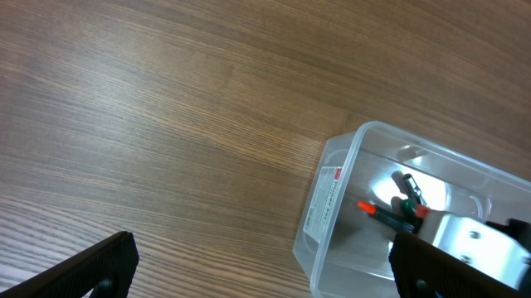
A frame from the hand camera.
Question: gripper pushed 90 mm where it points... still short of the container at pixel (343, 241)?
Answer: Yes

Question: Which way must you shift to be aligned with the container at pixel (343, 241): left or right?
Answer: Right

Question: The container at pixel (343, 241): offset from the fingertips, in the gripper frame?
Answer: 105 mm to the right; 198 mm down; 201 mm forward

